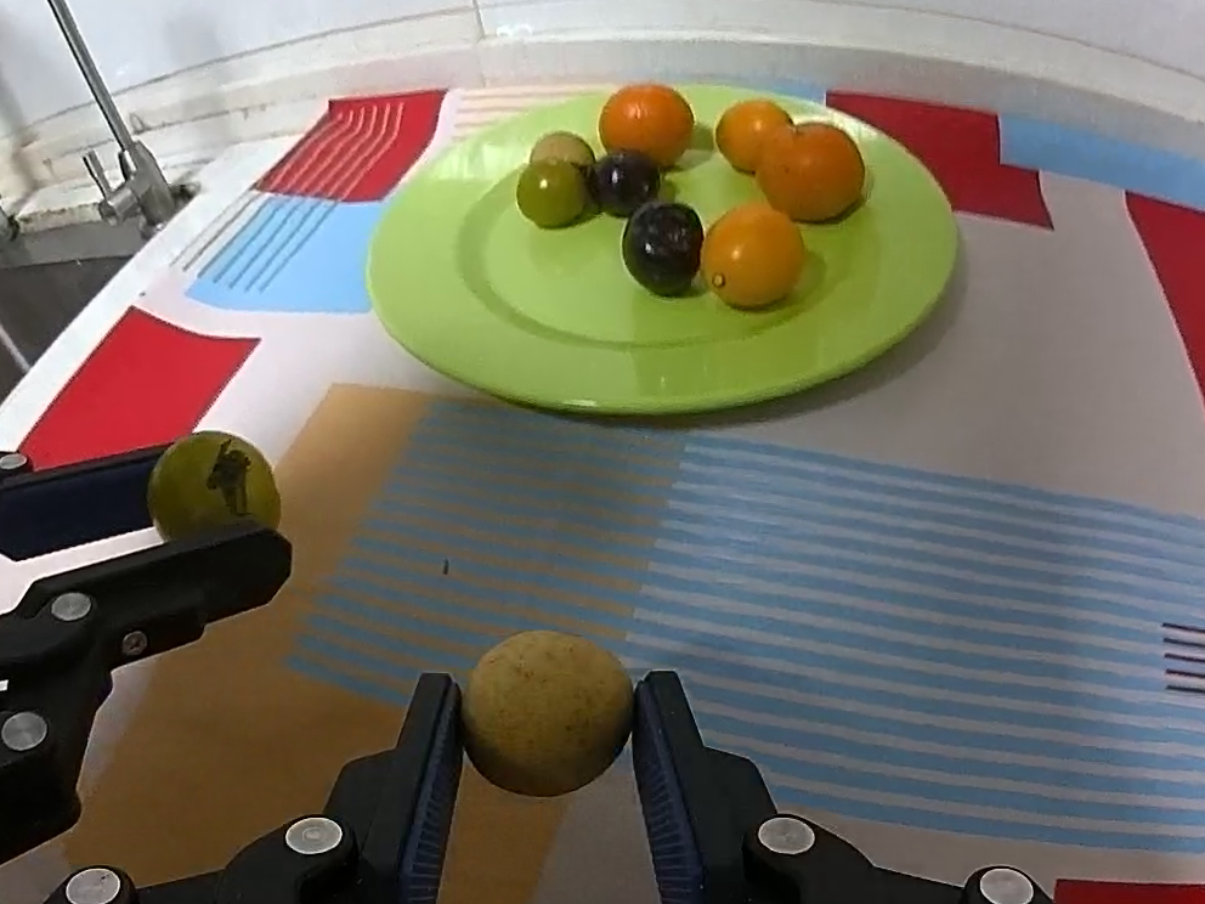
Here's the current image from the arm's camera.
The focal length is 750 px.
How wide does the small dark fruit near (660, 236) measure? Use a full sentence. Edge to edge, the small dark fruit near (660, 236) spans 1.0 in.
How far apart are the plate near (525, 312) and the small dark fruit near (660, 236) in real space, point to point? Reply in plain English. Straight-line distance, the plate near (525, 312) to the small dark fruit near (660, 236): 2.1 in.
